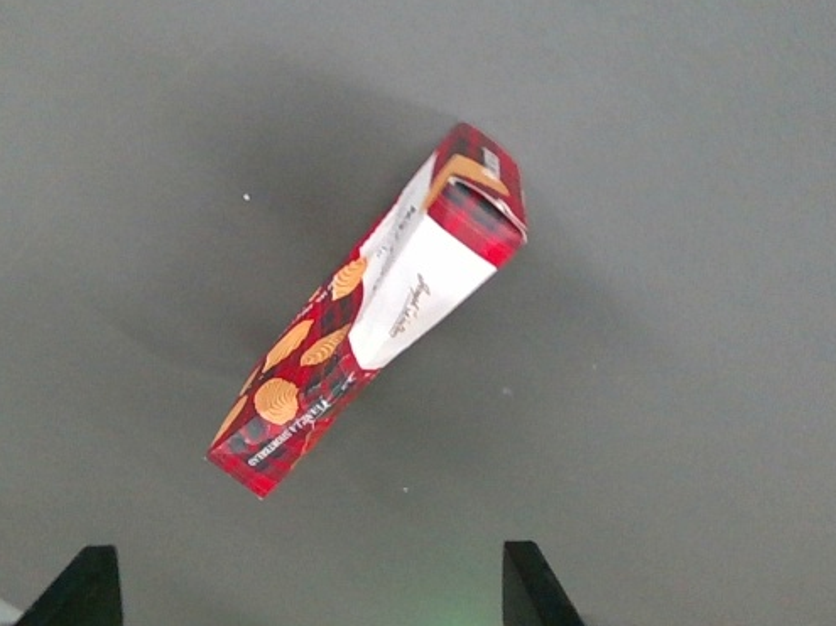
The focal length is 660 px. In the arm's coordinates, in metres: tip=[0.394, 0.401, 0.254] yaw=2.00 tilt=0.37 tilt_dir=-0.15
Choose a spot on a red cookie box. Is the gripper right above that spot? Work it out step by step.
Red cookie box: at (369, 316)
Going straight down, the gripper lands at: (393, 308)
Gap right in the image ≈ -0.011 m
Gap up in the image ≈ -0.006 m
Image right, in the arm's axes = (cos(yaw), sin(yaw)) = (cos(2.00), sin(2.00)) = (-0.416, 0.909)
Image up, in the arm's axes = (-sin(yaw), cos(yaw)) = (-0.909, -0.416)
Move = gap right * image right + gap up * image up = -0.011 * (-0.416, 0.909) + (-0.006) * (-0.909, -0.416) = (0.010, -0.008) m
New position = tip + move = (0.394, 0.401) + (0.010, -0.008) = (0.404, 0.393) m
Length of the move = sqrt(0.010^2 + (-0.008)^2) = 0.013 m
Lined up (within 0.02 m)? 0.013 < 0.02, so yes
